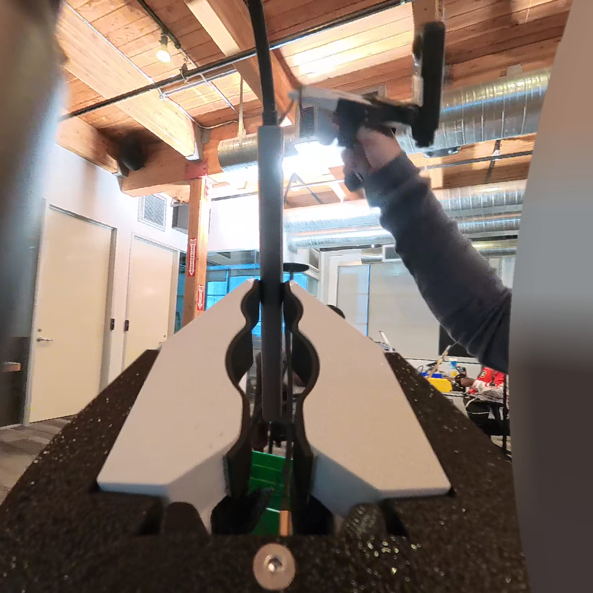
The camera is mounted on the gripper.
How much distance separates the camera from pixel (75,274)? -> 409.2 centimeters
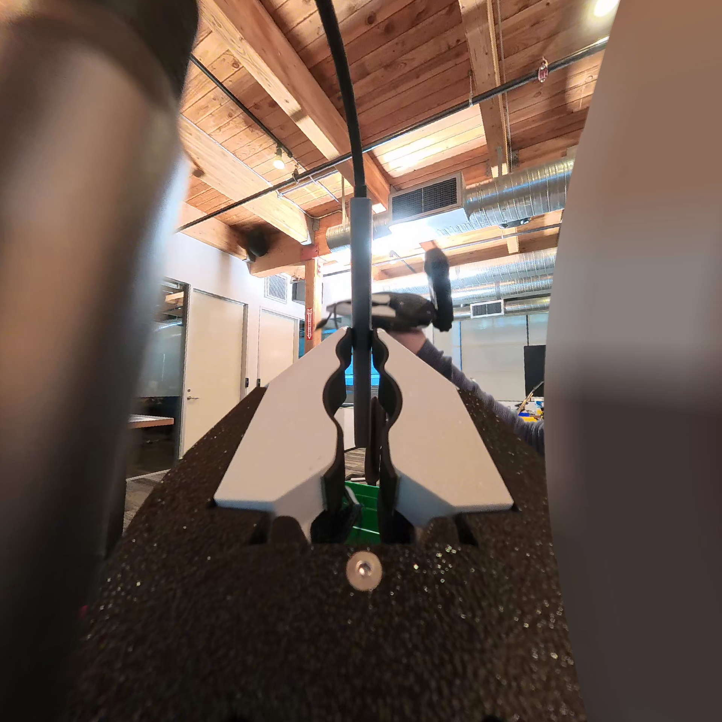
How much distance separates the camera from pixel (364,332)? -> 13.6 centimeters
